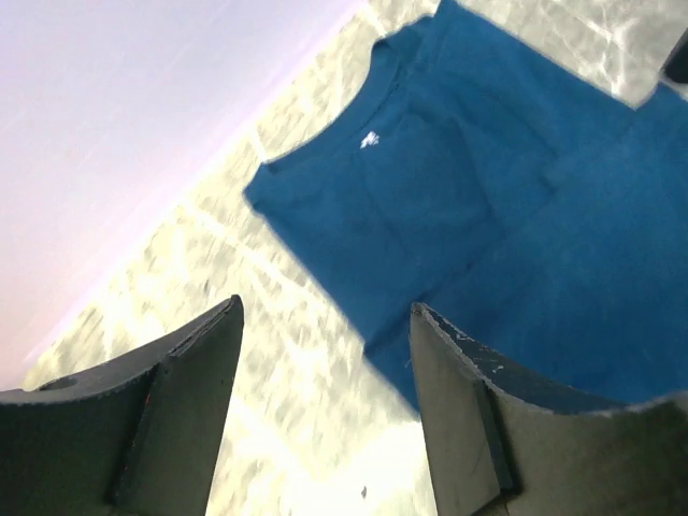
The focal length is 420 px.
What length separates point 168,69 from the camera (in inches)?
12.12

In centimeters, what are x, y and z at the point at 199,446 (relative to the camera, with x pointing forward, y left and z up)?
(10.7, 3.6, -4.7)

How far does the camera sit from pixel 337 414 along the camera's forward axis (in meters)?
0.290

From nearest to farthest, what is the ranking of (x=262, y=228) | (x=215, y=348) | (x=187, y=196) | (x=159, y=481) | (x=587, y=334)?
(x=159, y=481)
(x=215, y=348)
(x=587, y=334)
(x=262, y=228)
(x=187, y=196)

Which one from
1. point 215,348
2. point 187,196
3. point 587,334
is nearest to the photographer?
point 215,348

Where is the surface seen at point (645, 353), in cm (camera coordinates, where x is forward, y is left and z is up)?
(22.7, -16.5, -5.0)

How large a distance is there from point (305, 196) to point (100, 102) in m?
0.158

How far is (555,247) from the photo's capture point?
0.253 m

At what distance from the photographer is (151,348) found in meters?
0.097

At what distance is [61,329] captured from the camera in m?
0.394

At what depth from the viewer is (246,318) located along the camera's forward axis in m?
0.333

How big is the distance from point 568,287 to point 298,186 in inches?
7.98

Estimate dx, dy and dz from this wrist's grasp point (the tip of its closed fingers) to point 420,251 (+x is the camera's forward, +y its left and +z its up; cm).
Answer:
(13.9, -6.0, 2.4)

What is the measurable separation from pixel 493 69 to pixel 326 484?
321 mm

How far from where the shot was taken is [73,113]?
0.934 ft

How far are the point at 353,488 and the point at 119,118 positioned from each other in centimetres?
30.8

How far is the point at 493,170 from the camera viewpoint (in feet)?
0.933

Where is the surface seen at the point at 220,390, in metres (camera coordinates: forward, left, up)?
(0.124, 0.036, -0.039)

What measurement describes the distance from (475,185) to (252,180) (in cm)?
17.6

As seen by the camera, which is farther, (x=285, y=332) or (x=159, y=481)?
(x=285, y=332)

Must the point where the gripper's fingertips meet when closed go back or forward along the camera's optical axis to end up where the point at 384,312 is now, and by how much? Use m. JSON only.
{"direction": "forward", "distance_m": 0.137}

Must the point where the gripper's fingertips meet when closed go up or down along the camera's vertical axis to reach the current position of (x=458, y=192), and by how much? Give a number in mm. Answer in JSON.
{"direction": "up", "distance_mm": 65}

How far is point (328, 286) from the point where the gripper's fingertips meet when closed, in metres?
0.158

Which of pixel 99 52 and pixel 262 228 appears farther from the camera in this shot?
pixel 262 228

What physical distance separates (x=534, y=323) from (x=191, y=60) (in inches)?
11.91

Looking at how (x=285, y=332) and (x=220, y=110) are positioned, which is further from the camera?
(x=220, y=110)

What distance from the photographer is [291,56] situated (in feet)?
1.217
